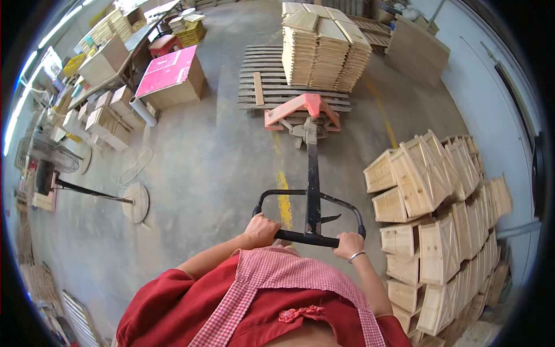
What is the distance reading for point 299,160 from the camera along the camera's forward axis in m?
1.449

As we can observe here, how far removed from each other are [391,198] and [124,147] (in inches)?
98.41

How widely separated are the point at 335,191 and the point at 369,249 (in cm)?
60.2

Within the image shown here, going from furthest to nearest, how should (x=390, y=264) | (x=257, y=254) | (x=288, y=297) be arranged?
(x=390, y=264), (x=257, y=254), (x=288, y=297)

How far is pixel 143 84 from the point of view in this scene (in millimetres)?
1169

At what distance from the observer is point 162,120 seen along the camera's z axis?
59.44 inches

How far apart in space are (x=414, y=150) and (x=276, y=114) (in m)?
0.990

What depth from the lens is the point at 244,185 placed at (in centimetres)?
139.2

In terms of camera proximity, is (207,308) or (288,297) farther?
(288,297)

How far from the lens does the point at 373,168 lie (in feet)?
4.073

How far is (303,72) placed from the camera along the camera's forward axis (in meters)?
1.298

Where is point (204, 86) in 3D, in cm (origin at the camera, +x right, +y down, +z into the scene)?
(-70.1, -89.6, 152.2)

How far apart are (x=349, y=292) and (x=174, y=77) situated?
1730 millimetres

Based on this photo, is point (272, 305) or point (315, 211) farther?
point (315, 211)

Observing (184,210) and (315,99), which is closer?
(315,99)

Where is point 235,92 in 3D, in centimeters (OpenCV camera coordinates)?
(-36.1, -77.1, 148.8)

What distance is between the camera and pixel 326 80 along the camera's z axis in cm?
136.0

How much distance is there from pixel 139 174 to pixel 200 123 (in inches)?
30.36

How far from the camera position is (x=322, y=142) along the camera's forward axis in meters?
1.489

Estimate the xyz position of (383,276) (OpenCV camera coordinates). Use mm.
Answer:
(990, 910, 1207)

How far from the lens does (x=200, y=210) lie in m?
1.263

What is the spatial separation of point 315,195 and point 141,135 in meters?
1.789

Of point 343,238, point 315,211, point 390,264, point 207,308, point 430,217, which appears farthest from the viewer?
point 390,264
